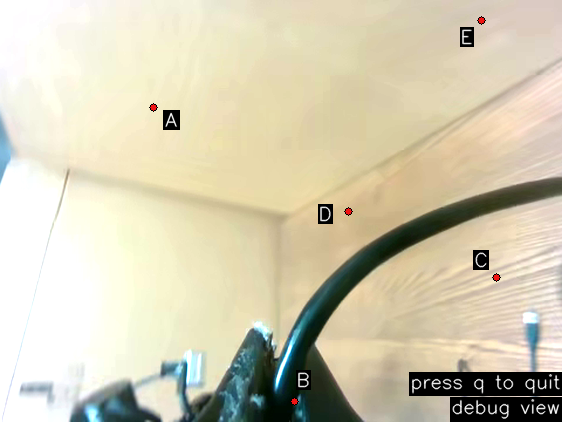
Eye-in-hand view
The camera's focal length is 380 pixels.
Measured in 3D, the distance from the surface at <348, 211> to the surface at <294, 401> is 0.891 m.
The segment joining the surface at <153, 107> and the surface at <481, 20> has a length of 0.545 m.
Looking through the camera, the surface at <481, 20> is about 0.471 m away.
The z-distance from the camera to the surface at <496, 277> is 0.558 m.
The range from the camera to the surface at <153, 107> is 0.703 m.
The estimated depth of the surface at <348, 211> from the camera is 0.945 m.
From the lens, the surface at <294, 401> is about 0.069 m away.
